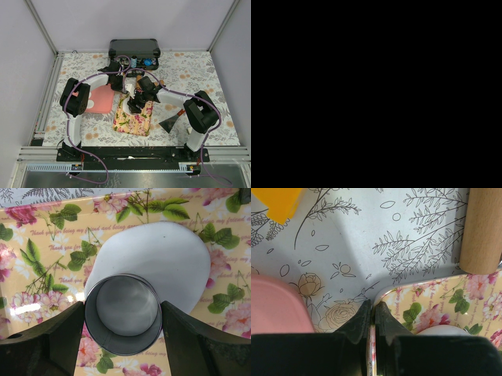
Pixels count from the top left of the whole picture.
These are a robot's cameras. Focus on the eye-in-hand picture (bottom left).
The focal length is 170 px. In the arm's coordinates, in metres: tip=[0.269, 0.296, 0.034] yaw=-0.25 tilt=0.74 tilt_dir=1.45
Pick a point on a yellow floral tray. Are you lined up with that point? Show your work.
Yellow floral tray: pixel (2, 239)
Going straight down, the gripper lands at: (125, 299)
Error right in the picture ≈ -0.138 m
Error up in the picture ≈ 0.064 m
Picture right, in the arm's axes = (cos(yaw), sin(yaw)) = (cos(-0.25), sin(-0.25)) = (0.969, -0.247)
Picture up, in the arm's axes = (-sin(yaw), cos(yaw)) = (0.247, 0.969)
Move = error right × picture right + error up × picture up = -0.138 × (0.969, -0.247) + 0.064 × (0.247, 0.969) = (-0.118, 0.096) m
Goal = tip + move = (0.269, 0.296) + (-0.118, 0.096) = (0.151, 0.392) m
Length of the move = √((-0.118)² + 0.096²) = 0.152 m
Lined up (within 0.02 m)? 0.152 ≥ 0.02, so no
